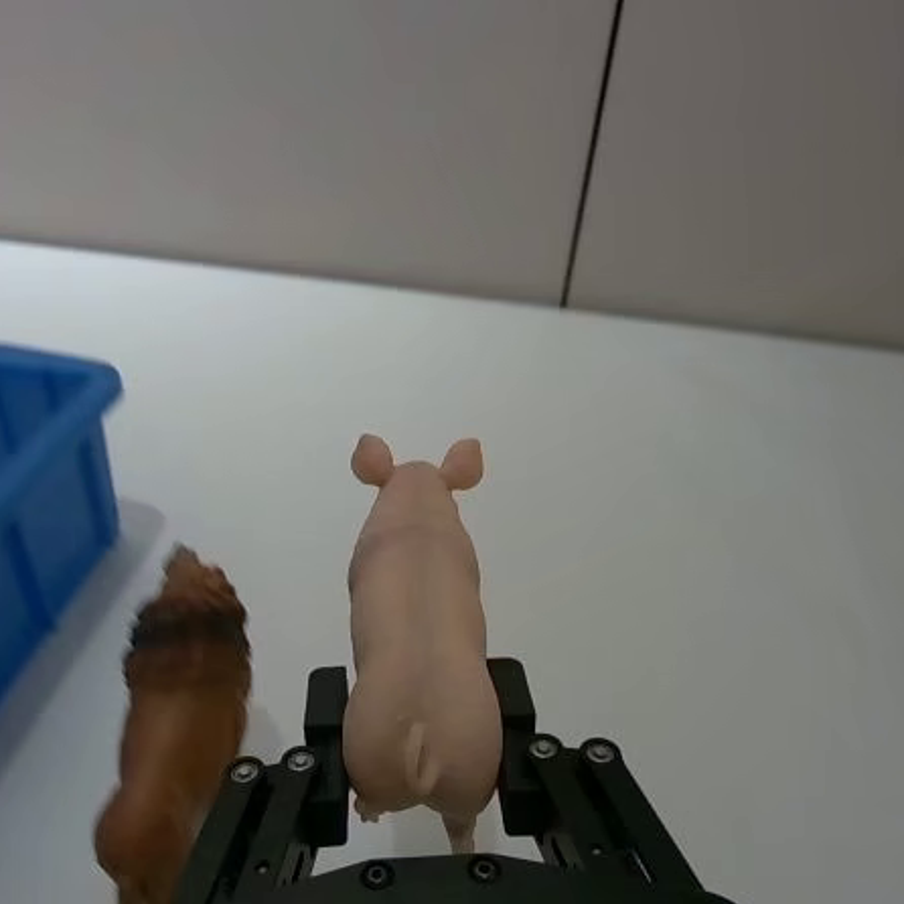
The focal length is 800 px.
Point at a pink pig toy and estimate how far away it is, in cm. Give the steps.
Pixel: (422, 718)
Endpoints: (354, 641), (485, 645)
Size in pixels = sqrt((485 - 354)^2 + (645 - 641)^2) = 131 px
Physical size ≈ 2.6 cm
Distance from the camera = focal length * physical size / size in pixels = 800 * 2.6 / 131 = 15.9 cm
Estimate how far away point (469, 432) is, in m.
0.404
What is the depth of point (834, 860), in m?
0.232
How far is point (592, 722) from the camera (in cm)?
26.8
